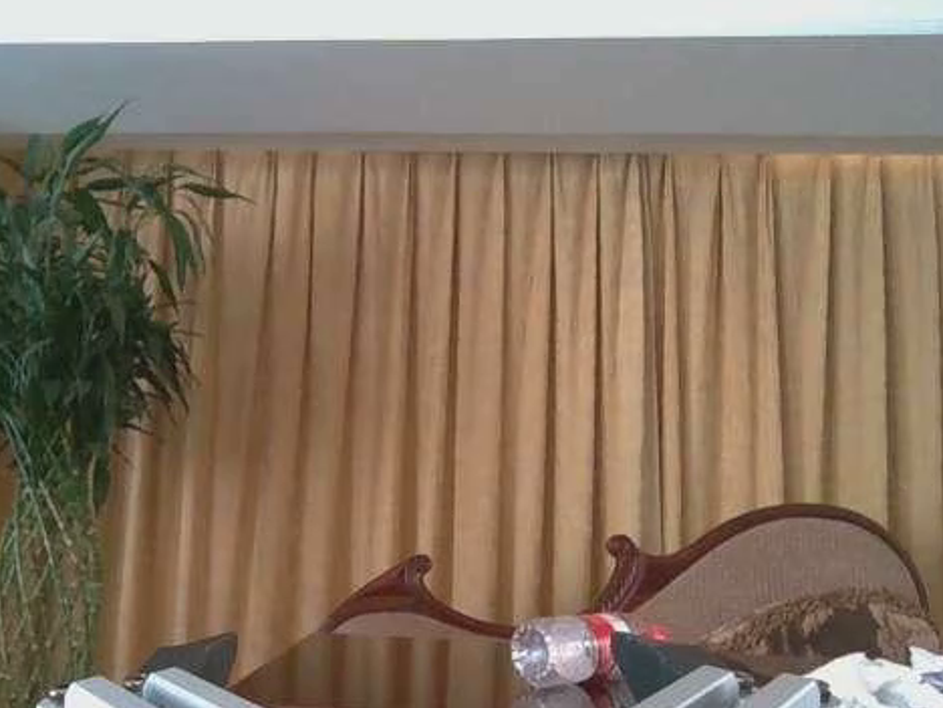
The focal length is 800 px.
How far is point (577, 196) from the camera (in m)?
2.804
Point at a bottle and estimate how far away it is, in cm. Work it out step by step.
Pixel: (559, 650)
Endpoints: (567, 615), (575, 683)
Span in the image = √((575 - 567)² + (683 - 615)²) = 68 px
Physical span ≈ 6.8 cm
Distance = focal length × physical span / span in the image = 800 × 6.8 / 68 = 80.0 cm
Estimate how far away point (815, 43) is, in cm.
202.3
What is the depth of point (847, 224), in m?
2.758
